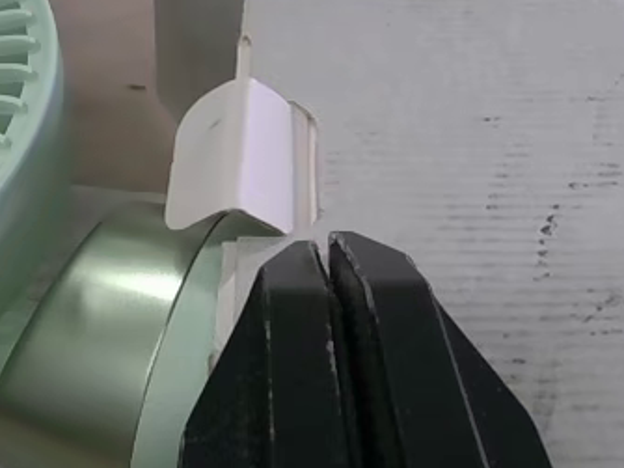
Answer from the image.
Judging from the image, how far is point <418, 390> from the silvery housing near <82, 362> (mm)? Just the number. 72
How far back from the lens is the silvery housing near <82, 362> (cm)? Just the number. 12.0
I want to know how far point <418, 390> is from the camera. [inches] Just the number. 2.6
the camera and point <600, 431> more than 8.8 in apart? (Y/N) N
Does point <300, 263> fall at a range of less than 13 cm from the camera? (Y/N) Y
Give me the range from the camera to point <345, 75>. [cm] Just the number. 13.8
